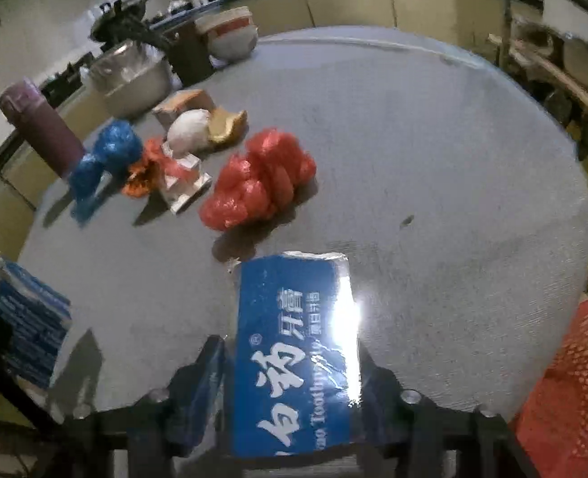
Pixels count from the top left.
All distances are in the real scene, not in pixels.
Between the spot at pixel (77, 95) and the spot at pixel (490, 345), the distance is ninety-five centimetres.
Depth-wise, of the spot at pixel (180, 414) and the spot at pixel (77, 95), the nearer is the spot at pixel (180, 414).
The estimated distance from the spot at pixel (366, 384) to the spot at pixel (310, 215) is twelve centimetres.
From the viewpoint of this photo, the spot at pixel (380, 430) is six centimetres away.
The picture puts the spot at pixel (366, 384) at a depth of nine centimetres.
